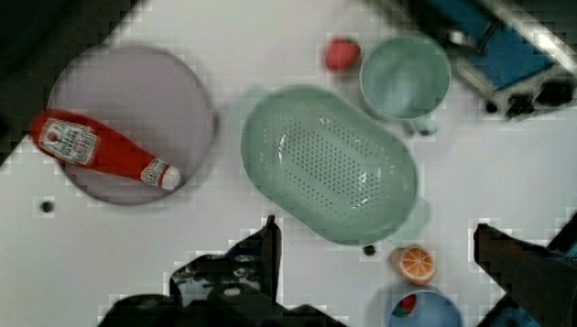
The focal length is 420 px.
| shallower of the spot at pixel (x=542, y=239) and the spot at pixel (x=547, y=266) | The spot at pixel (x=547, y=266). |
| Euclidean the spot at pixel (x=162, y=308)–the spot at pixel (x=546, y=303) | 11.0 cm. |
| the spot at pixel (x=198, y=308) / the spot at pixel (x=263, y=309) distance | 1.9 cm. |
